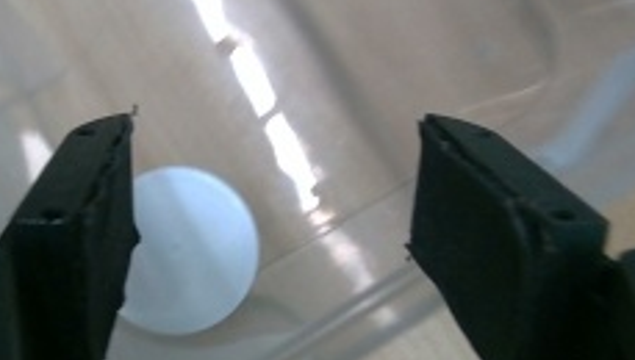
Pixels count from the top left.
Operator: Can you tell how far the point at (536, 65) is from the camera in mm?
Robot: 229 mm
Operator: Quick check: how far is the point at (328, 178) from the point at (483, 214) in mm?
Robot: 128 mm
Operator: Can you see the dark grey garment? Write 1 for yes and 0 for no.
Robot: 0
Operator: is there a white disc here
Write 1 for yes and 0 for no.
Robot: 1
